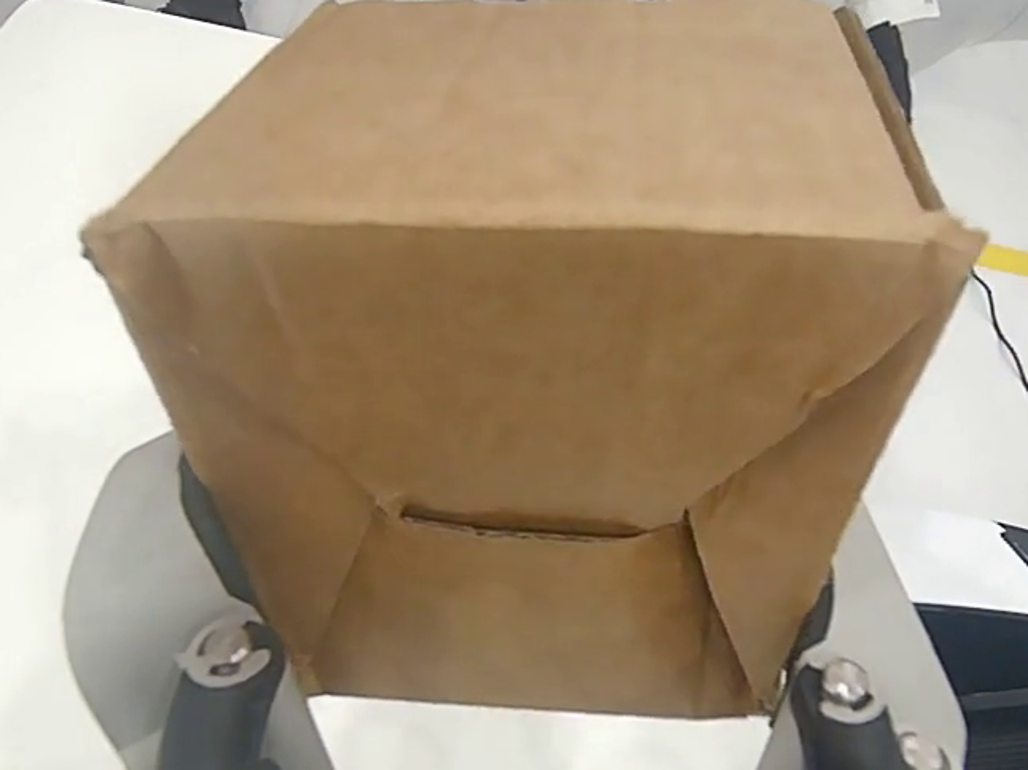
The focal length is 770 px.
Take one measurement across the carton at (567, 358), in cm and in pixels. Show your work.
Physical size ≈ 8.1 cm
Edge pixels: (147, 371), (935, 348)
Size in the image = √((935 - 147)² + (371 - 348)²) = 788 px
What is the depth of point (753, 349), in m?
0.074
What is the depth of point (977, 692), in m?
0.772
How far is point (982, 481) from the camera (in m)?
1.388
